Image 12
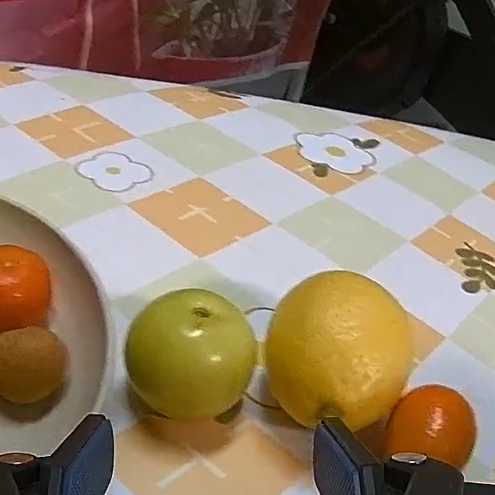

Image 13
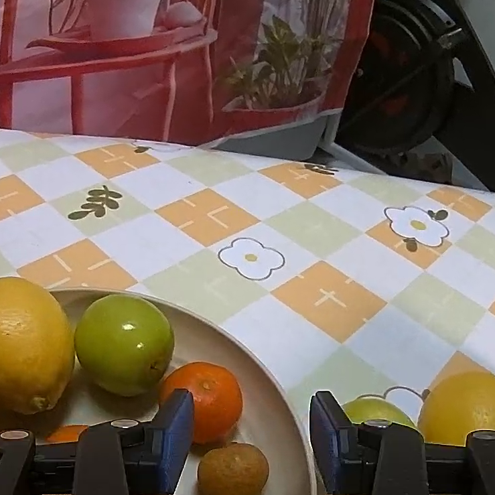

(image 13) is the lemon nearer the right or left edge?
left

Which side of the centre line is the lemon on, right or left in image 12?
right

